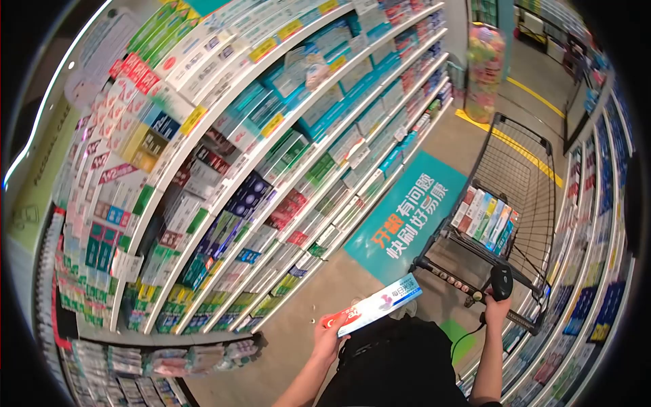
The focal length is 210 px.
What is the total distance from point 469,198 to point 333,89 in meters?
0.786

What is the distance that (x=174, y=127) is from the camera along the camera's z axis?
0.422 meters

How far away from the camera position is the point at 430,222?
138.3 centimetres

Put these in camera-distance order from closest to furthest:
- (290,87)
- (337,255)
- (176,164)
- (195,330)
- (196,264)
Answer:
(176,164) < (290,87) < (196,264) < (195,330) < (337,255)

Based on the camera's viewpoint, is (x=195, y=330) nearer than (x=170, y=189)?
No

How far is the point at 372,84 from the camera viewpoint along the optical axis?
840 mm

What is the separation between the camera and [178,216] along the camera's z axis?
1.912ft

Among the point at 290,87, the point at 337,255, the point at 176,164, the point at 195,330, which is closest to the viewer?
the point at 176,164

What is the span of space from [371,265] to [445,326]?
2.380ft

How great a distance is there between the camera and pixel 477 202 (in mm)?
803

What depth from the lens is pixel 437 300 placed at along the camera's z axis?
3.826 ft

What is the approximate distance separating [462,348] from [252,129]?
140.0 cm

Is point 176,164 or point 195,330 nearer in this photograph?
point 176,164

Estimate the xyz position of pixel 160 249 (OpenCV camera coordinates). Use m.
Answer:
(-0.601, 0.164, 0.579)

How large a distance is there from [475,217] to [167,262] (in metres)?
1.346

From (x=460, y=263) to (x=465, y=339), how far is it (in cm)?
61.3

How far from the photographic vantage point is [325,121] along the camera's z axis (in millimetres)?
821

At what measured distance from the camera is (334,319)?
0.416 metres

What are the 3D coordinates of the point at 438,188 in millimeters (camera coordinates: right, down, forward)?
(878, -124, 1427)

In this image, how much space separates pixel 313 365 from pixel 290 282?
3.507ft

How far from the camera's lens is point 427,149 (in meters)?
1.517

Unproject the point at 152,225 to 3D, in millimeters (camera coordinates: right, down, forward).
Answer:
(-730, 87, 658)
